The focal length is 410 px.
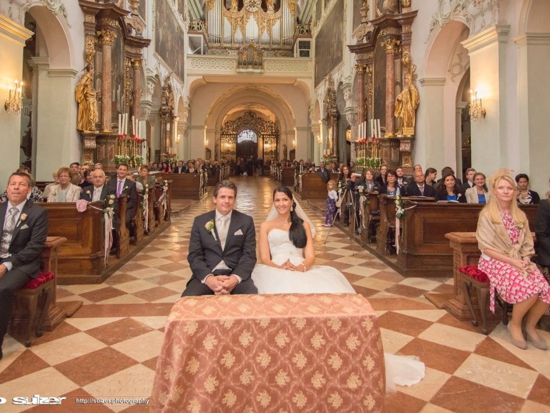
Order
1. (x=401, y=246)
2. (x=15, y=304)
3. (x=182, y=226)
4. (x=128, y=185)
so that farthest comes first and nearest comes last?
(x=182, y=226), (x=128, y=185), (x=401, y=246), (x=15, y=304)

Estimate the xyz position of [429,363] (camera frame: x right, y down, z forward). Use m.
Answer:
(1.18, 1.20, 3.17)

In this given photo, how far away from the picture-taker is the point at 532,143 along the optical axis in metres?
7.00

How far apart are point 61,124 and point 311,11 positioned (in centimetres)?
2038

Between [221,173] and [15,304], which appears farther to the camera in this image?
[221,173]

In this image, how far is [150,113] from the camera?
1833 centimetres

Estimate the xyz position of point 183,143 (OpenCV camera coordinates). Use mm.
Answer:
(-5805, -3976, 25862)

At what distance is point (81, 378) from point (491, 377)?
2906 mm

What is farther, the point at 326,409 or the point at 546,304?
the point at 546,304

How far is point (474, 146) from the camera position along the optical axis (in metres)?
8.24

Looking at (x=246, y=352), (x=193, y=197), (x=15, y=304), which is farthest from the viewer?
(x=193, y=197)

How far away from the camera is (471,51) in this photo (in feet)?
27.0

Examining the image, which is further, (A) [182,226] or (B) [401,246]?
(A) [182,226]

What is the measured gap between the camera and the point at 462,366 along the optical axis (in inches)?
123

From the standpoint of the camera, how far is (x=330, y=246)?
7.85 meters

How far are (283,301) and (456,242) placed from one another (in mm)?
2961

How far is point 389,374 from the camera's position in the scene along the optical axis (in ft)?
8.34

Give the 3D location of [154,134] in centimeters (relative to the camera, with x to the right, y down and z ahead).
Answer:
(-626, -375, 2131)

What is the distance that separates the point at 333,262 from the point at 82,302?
369 cm

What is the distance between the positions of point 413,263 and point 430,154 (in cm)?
550

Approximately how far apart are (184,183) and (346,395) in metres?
15.0

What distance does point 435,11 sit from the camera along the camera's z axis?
32.3 ft

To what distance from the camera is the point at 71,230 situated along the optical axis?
5.45 metres
